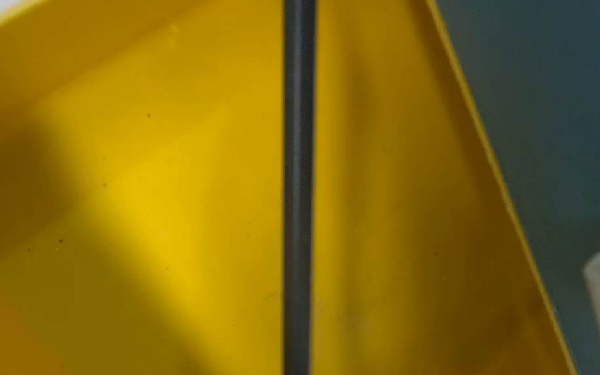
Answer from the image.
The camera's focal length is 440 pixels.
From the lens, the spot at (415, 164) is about 17.4 centimetres away.
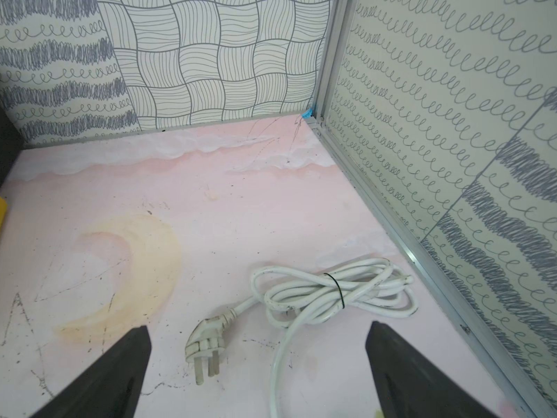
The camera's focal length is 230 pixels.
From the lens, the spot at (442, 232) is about 35.3 centimetres away.
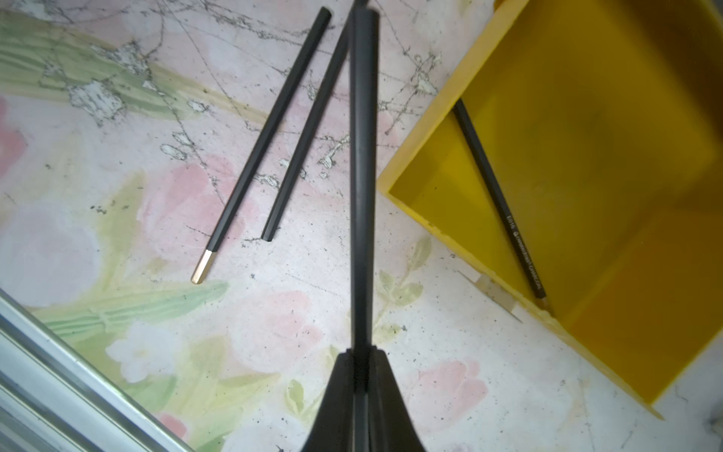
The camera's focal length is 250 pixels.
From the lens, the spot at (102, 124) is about 15.2 centimetres away.
